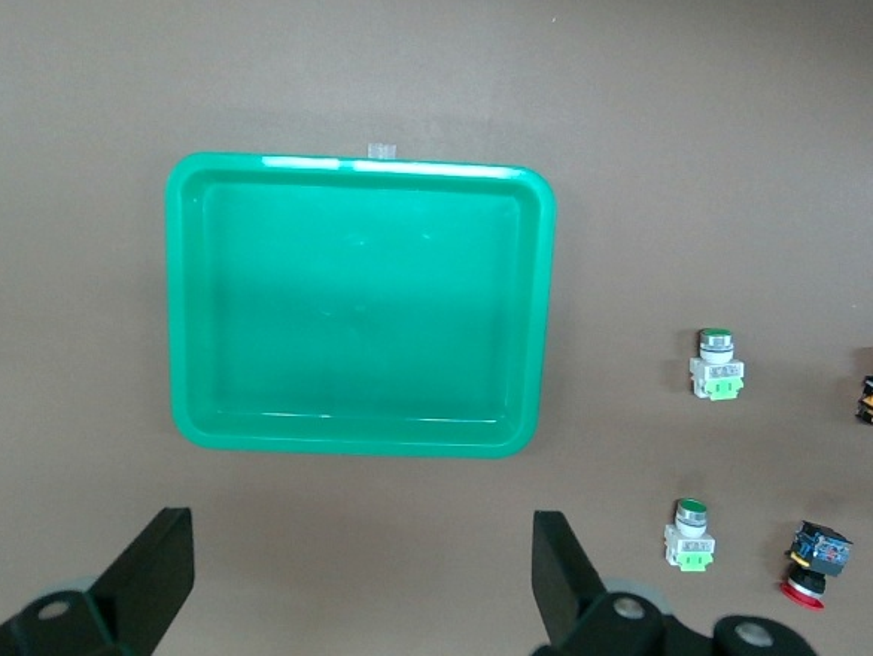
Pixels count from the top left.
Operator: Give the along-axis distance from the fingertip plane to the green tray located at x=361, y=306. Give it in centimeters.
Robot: 37.5 cm
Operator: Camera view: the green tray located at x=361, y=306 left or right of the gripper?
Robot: Left
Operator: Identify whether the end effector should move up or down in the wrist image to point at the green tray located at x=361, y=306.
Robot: Up
